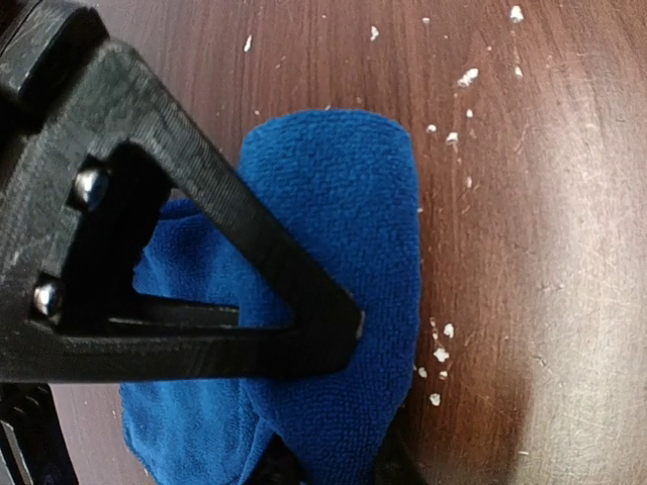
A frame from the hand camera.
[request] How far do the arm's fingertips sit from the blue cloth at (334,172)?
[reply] The fingertips are 7.3 centimetres from the blue cloth at (334,172).
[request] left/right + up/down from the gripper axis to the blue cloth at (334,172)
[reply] In the gripper's own frame, pointing the fingers straight at the blue cloth at (334,172) calls for a shift of 0.1 centimetres left and 7.2 centimetres up.
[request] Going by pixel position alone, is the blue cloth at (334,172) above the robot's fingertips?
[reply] Yes.
